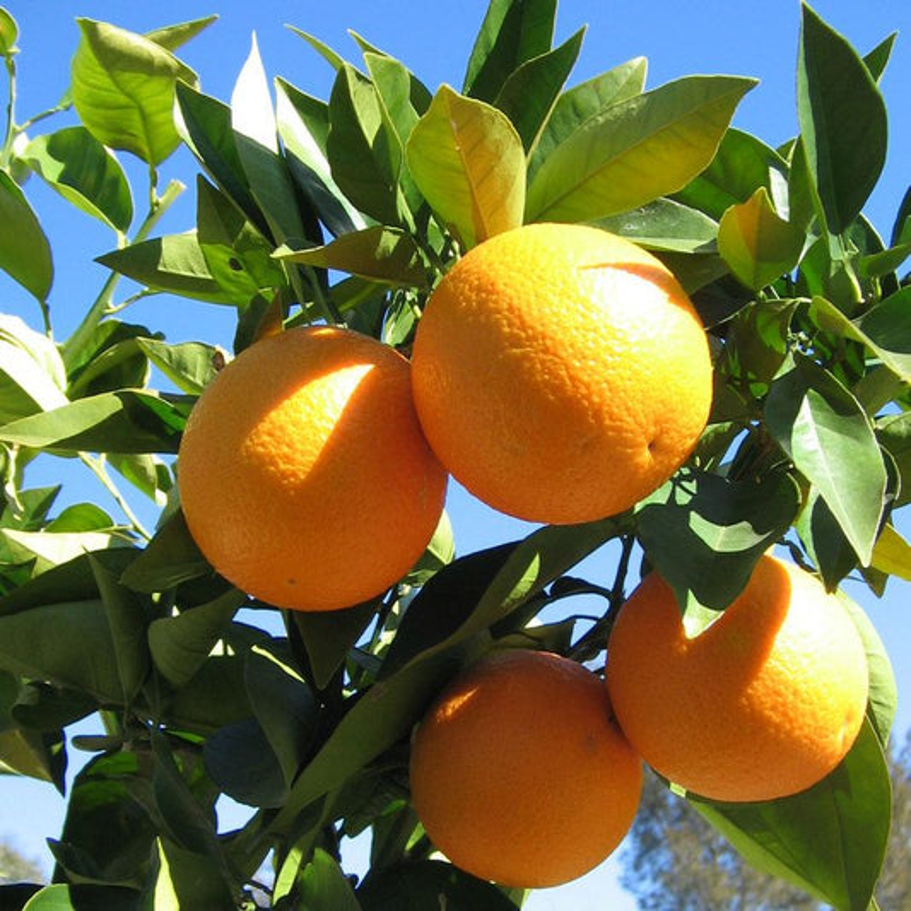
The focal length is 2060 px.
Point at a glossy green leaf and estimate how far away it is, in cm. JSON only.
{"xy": [636, 151], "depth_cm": 56.0}
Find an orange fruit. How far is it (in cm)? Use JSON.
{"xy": [559, 371], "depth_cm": 51.4}
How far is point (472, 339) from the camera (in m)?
0.520
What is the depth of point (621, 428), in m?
0.514
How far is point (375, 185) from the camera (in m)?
0.594
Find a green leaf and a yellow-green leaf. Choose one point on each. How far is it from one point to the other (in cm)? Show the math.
Green leaf: at (489, 588), depth ~ 57.5 cm
Yellow-green leaf: at (469, 166), depth ~ 55.3 cm
Difference across the image ~ 11.5 cm
Depth difference = 57.5 - 55.3 = 2.2 cm
Straight-line distance = sqrt(difference across the image**2 + depth difference**2) = sqrt(11.5**2 + 2.2**2) = 11.7 cm
